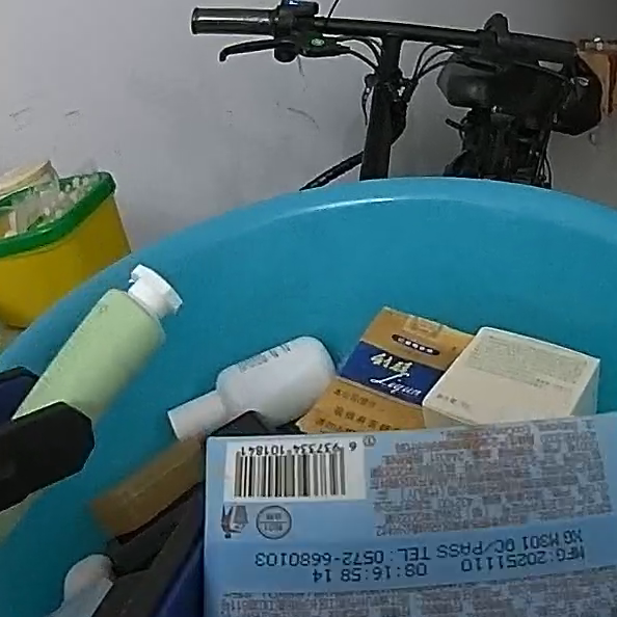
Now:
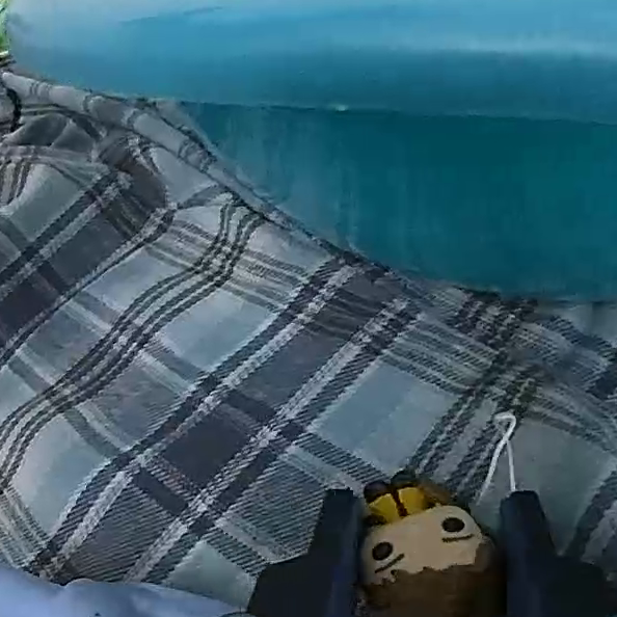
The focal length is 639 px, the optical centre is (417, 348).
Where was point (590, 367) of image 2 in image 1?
out of view
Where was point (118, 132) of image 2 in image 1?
hidden
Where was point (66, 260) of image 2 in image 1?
out of view
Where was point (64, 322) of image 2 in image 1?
out of view
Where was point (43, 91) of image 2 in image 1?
out of view
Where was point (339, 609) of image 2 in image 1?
on the gripper
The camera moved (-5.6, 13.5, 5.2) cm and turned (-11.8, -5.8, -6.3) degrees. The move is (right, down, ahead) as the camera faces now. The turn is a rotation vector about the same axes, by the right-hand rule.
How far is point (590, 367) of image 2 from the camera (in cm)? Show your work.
Match in image 1: out of view, so can't triangulate
Estimated depth ≈ 14.9 cm
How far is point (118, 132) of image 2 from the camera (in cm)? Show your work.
Match in image 1: hidden, so can't triangulate
Estimated depth ≈ 22.3 cm
